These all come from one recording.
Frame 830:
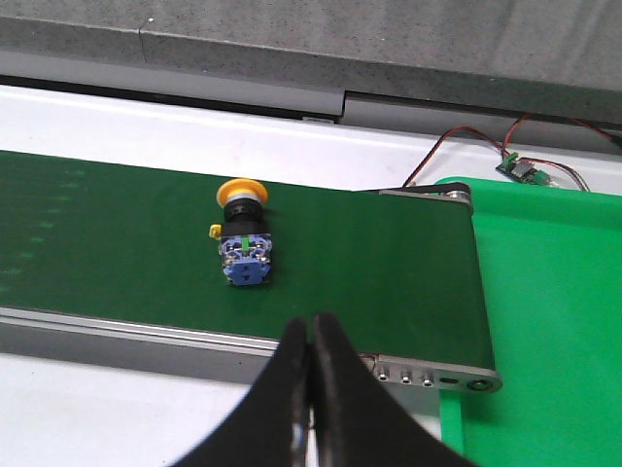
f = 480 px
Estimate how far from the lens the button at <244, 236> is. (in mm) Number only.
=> 316
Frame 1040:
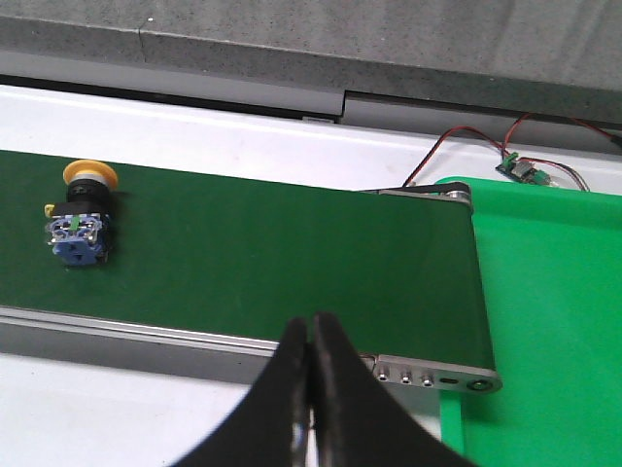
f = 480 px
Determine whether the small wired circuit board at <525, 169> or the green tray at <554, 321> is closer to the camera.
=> green tray
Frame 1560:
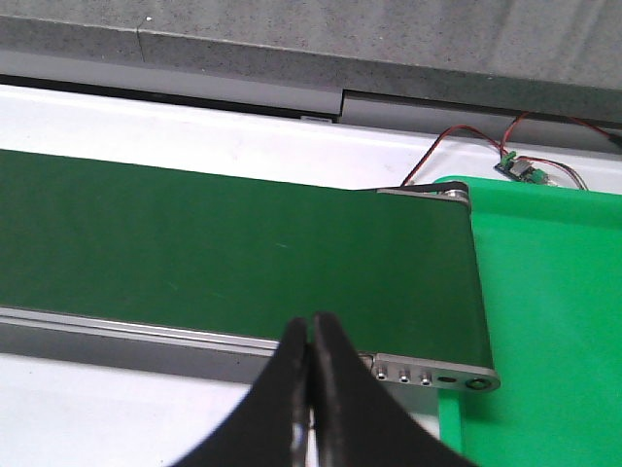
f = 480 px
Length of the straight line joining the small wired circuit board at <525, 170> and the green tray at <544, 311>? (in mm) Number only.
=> 175
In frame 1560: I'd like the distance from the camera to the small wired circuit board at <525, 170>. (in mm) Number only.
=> 520
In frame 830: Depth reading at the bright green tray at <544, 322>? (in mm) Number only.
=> 403
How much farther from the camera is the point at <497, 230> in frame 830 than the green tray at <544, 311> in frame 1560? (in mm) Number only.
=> 62
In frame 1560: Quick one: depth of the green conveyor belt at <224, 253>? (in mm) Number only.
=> 351
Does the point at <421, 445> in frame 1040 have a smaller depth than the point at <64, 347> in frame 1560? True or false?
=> true
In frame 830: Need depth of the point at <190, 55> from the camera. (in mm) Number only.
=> 519
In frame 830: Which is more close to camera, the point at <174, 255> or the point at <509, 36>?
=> point at <174, 255>
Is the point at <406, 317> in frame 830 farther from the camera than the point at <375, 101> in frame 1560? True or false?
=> false
